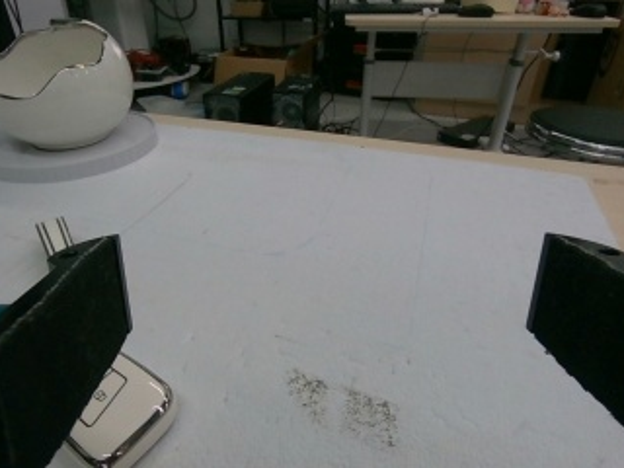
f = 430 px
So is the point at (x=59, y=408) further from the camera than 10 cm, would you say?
No

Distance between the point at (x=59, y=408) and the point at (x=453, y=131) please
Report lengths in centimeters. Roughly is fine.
It's about 223 cm.

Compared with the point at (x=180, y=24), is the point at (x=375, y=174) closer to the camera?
Yes

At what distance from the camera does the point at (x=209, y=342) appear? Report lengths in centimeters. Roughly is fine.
Looks like 21 cm.

